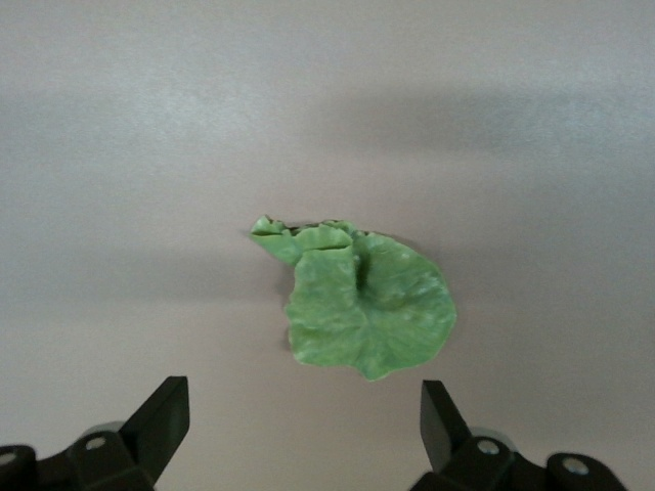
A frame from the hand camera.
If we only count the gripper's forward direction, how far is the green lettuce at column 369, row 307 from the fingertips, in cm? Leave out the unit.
10.3
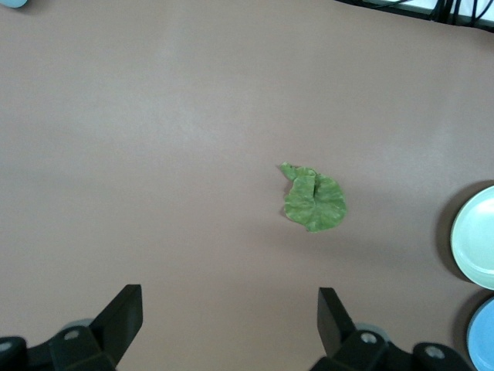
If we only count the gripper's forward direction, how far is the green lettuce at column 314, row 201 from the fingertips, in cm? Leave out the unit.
38.5
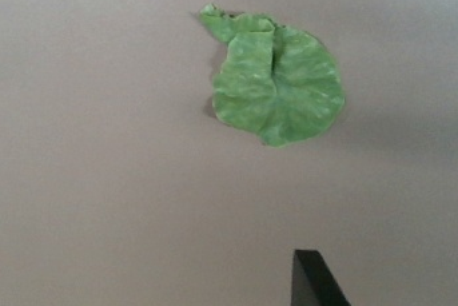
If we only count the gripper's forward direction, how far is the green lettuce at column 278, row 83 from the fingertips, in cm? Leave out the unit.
29.1
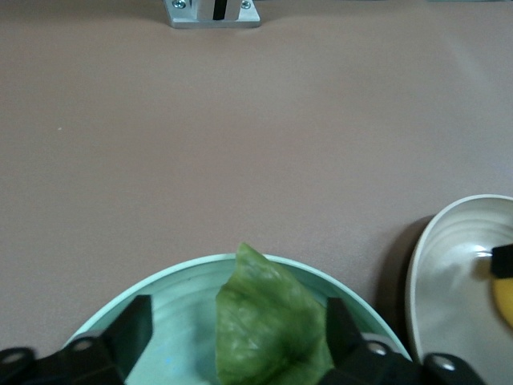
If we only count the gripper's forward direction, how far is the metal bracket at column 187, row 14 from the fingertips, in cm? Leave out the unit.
11.5
